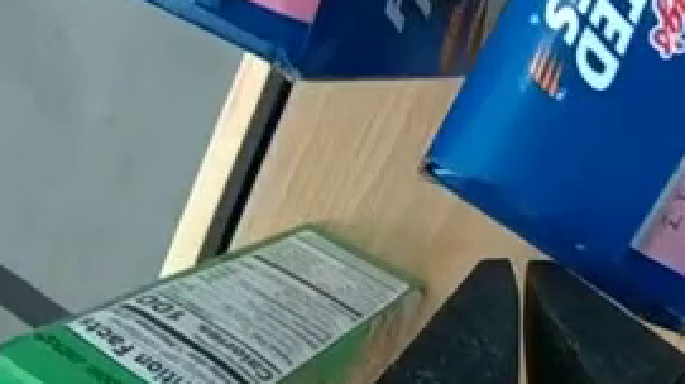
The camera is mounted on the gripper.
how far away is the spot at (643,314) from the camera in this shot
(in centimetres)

9.3 cm

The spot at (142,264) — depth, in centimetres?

139.7 cm

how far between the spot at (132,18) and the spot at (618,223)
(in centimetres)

132.9 cm

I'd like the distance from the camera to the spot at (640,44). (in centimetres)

8.8 cm

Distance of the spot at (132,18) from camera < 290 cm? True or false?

true

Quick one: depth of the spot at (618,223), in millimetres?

91 mm

